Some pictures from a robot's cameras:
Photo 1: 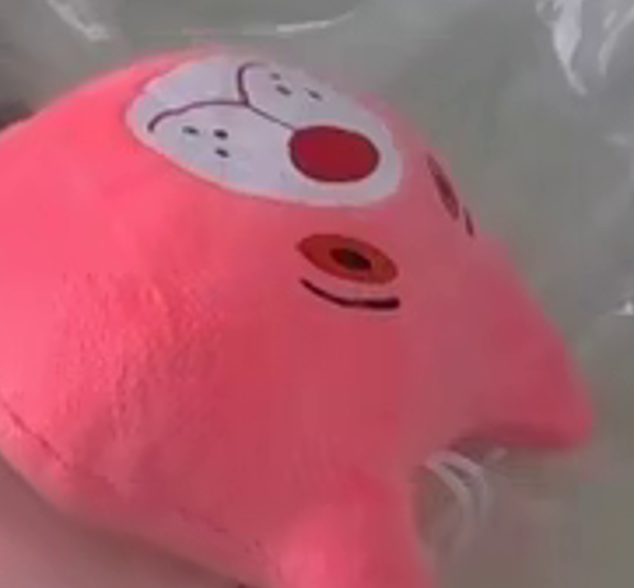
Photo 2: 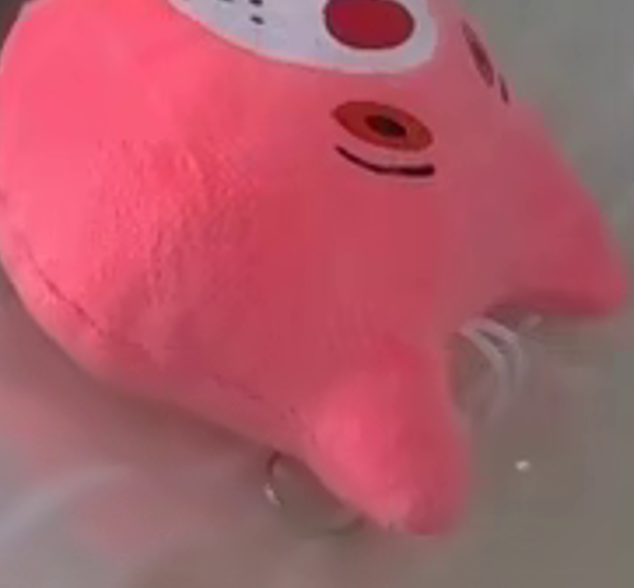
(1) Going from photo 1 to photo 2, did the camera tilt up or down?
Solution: Down
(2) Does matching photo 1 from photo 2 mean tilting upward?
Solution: Yes
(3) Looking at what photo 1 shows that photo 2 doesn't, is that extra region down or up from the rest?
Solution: Up
